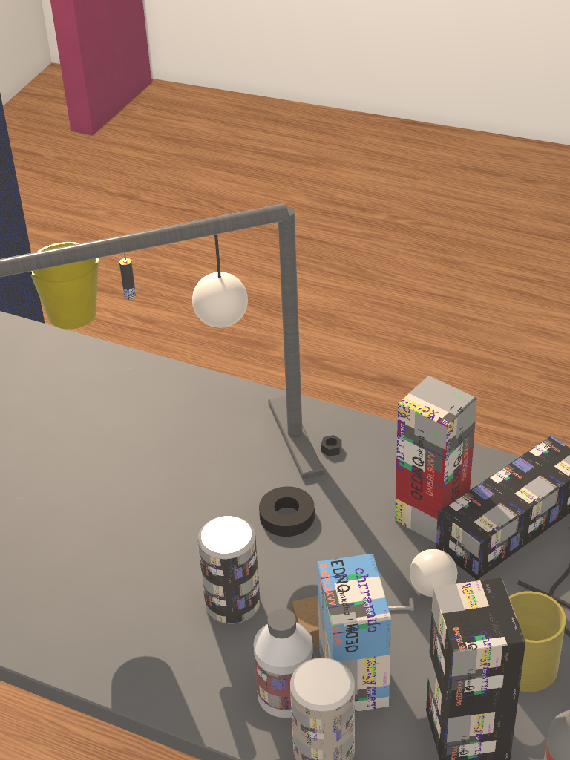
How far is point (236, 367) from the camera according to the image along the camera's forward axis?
3310 millimetres

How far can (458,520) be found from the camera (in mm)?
1581

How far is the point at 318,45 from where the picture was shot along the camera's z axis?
4195 millimetres

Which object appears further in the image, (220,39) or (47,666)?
(220,39)

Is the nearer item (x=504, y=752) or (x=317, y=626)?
(x=504, y=752)

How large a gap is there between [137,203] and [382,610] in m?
2.71

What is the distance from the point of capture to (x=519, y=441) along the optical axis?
10.067ft

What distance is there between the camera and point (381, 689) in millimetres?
1437

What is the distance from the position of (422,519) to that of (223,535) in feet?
0.91

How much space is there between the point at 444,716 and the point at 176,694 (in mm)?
318

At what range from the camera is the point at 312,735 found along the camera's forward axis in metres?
1.35

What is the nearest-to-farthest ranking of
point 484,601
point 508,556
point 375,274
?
point 484,601 < point 508,556 < point 375,274

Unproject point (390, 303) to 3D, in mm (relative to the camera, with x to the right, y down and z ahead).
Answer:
(279, -204, 3493)

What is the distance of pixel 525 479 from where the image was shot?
163.0 centimetres

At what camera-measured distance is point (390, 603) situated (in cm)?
157.1

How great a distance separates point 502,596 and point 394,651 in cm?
25.0

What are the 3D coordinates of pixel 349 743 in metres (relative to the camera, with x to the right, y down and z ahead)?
(0.068, 0.380, 1.377)
